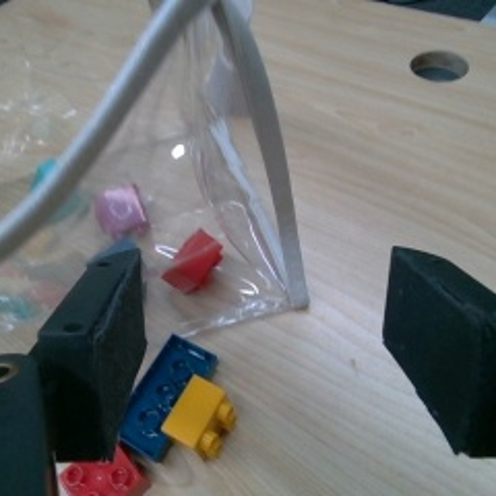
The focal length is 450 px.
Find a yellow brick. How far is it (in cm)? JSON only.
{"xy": [201, 414], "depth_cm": 21.7}
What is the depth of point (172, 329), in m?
0.282
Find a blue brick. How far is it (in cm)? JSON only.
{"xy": [166, 393], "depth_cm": 25.1}
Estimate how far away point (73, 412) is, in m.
0.070
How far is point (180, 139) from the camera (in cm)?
39.0
